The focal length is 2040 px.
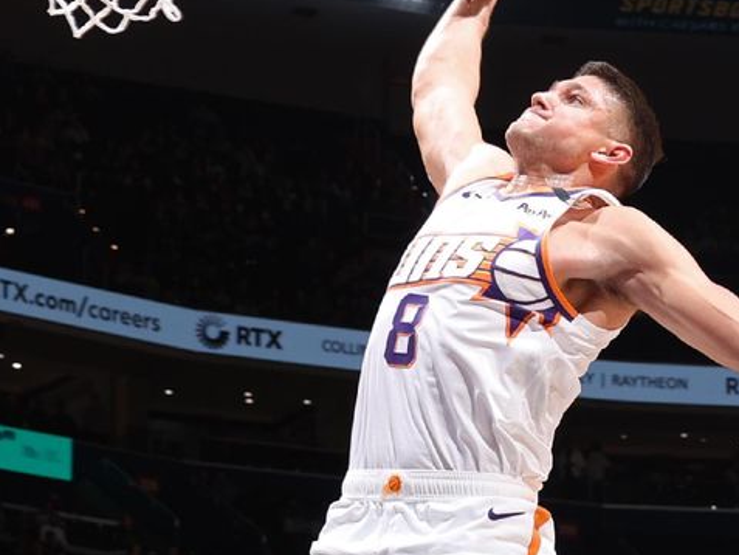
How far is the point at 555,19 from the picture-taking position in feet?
76.7

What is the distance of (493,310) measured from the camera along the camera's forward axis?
14.0 feet

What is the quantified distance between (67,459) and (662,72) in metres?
10.3

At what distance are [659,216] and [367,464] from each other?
2196 centimetres

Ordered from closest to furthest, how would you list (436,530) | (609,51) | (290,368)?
(436,530) → (290,368) → (609,51)

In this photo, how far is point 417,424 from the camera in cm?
426

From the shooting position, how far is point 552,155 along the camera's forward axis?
14.9ft

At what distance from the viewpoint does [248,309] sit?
2124cm

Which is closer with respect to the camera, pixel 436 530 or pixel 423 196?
pixel 436 530

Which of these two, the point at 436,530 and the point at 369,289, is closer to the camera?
the point at 436,530

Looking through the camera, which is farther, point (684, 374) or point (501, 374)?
point (684, 374)

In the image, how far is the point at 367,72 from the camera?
2565 centimetres

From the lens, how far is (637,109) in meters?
4.59

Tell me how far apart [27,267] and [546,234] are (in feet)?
51.2

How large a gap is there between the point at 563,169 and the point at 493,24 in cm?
1935

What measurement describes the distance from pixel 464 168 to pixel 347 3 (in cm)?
1961

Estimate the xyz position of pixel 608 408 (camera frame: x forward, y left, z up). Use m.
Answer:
(24.09, -2.83, -1.55)

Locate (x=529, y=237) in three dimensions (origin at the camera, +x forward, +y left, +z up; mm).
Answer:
(4332, -340, 84)

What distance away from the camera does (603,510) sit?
21810 mm

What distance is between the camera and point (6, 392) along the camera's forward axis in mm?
23192

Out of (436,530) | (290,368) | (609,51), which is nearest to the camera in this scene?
(436,530)

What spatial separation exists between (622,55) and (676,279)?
71.4 feet

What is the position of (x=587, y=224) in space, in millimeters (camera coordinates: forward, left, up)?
(4335, -465, 114)
